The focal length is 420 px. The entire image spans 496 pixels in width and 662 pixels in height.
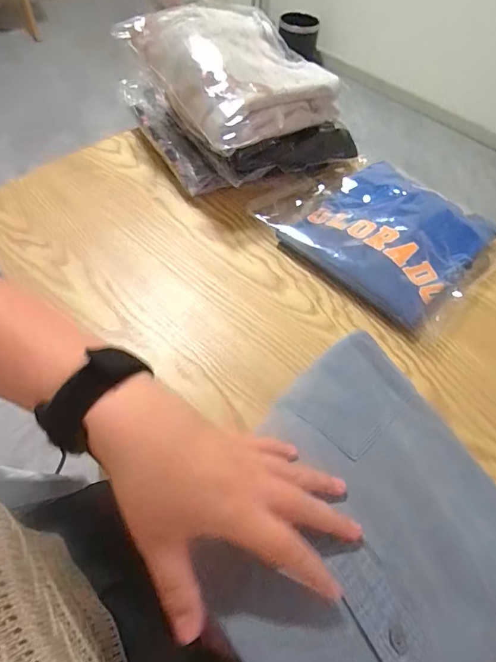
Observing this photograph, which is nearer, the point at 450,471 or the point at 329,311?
the point at 450,471

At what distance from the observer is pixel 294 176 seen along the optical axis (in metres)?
0.605

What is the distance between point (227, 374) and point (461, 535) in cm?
24.7

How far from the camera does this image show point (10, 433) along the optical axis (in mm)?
605

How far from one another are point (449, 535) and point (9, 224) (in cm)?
58.3

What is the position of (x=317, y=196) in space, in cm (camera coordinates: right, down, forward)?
(10.1, -19.6, 60.0)

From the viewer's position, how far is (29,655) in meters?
0.207

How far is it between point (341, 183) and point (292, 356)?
316 mm

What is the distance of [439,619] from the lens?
26.1 cm

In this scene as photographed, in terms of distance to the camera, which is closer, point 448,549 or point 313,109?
point 448,549

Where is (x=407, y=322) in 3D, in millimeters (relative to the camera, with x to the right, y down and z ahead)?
(185, -11, 481)

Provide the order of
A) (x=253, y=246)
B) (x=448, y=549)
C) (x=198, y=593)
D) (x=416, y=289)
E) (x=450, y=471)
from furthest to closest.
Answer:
(x=253, y=246) > (x=416, y=289) > (x=450, y=471) > (x=448, y=549) > (x=198, y=593)

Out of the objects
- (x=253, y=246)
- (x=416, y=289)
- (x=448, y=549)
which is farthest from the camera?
(x=253, y=246)

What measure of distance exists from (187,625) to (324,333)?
1.053 ft

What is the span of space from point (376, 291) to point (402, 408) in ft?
0.655

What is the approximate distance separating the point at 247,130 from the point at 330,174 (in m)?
0.187

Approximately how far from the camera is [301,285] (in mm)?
513

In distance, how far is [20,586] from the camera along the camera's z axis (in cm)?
23.0

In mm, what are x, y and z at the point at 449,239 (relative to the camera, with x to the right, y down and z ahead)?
(260, -119, 533)

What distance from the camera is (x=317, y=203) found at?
590mm

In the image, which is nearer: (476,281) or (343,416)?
(343,416)

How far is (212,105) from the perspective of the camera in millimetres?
515

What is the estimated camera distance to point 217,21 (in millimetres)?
568
